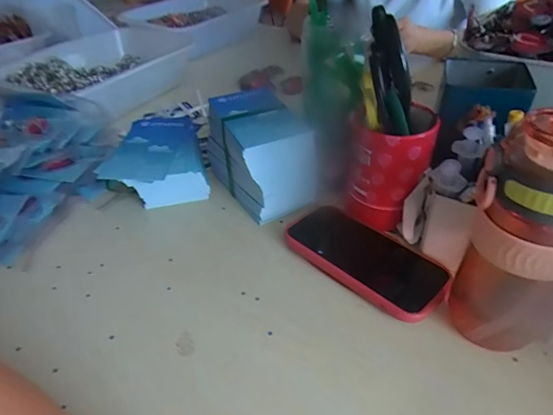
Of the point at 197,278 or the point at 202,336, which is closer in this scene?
the point at 202,336

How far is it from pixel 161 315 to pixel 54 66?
1.966ft

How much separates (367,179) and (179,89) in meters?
0.499

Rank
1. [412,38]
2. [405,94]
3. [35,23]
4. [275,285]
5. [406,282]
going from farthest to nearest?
[35,23] → [412,38] → [406,282] → [275,285] → [405,94]

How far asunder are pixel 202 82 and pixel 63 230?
0.584 m

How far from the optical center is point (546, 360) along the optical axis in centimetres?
33.1

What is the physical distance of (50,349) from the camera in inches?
13.97

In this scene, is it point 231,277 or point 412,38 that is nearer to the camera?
point 231,277

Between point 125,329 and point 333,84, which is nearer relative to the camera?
point 125,329

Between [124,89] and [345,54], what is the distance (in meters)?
0.406

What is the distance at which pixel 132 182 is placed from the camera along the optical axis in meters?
0.460

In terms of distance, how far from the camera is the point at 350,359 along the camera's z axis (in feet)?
1.104

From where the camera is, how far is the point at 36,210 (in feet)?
1.580

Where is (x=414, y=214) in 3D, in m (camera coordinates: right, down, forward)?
(0.146, 0.007, 0.425)

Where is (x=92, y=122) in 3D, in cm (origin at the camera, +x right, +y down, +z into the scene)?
(-24.4, -11.3, 53.5)

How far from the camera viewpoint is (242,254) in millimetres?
444

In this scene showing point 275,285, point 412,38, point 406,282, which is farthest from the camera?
point 412,38

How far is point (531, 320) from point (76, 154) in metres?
0.517

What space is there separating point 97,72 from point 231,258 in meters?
0.487

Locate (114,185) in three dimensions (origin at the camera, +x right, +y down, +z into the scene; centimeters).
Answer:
(-20.7, -2.8, 51.2)

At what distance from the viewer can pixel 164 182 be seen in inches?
18.24

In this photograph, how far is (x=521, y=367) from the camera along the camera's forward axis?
1.069 feet

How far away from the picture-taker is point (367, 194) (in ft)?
1.444
